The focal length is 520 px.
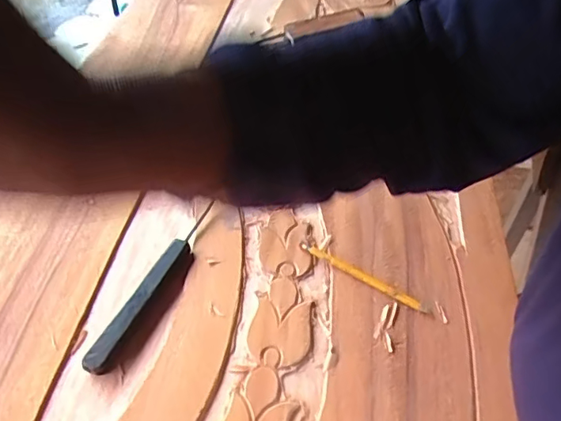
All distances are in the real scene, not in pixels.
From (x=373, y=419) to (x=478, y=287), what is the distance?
17.3cm

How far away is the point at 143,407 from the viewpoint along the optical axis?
431 mm

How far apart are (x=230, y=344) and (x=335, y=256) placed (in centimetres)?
13.9

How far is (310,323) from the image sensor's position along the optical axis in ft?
1.569

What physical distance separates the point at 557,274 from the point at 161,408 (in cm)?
32.0

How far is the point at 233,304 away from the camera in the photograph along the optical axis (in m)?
0.499

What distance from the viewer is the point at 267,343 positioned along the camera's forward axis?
466 millimetres

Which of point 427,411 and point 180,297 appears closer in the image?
point 427,411

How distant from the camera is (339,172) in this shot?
27.5cm

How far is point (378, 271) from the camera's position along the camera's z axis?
516 millimetres

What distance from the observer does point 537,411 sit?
362 millimetres

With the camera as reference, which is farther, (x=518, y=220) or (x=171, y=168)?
(x=518, y=220)

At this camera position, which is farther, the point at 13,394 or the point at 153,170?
the point at 13,394

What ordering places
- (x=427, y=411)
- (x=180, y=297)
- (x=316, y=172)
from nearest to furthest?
(x=316, y=172)
(x=427, y=411)
(x=180, y=297)

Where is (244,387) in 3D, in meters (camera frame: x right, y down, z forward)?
(-0.030, 0.150, 0.439)

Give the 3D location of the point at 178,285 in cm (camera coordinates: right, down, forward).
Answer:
(-10.2, 7.5, 51.9)

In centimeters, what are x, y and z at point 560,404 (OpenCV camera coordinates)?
(18.1, 12.6, 33.1)

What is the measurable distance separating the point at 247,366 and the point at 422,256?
0.211 m

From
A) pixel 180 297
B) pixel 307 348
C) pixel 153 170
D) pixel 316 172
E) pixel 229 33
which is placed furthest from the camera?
pixel 229 33

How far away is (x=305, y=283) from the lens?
0.513 m

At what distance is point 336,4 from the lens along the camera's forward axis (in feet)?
3.008

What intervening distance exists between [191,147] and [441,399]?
330 millimetres

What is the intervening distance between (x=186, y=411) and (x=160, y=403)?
0.024m
